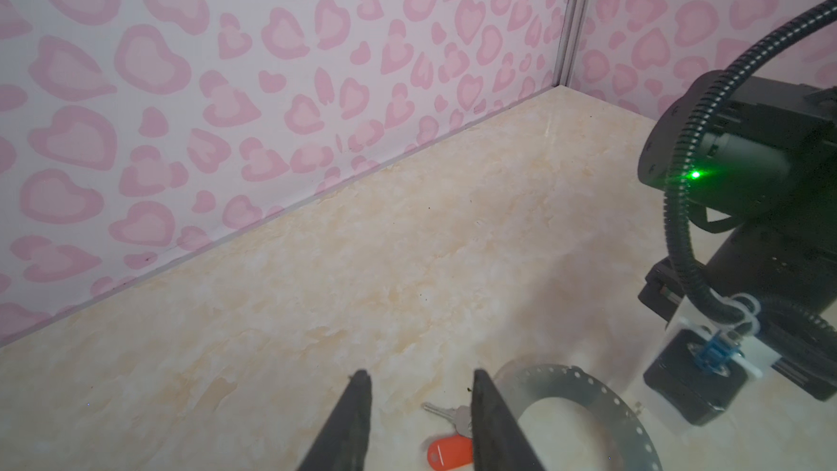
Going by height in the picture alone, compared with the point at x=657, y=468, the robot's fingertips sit higher.
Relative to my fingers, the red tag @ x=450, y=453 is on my right.
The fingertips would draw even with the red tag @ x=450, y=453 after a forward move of 4 inches.
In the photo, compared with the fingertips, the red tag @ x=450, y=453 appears lower.
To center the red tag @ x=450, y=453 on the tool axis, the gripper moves 1 inch to the right and 9 inches down.
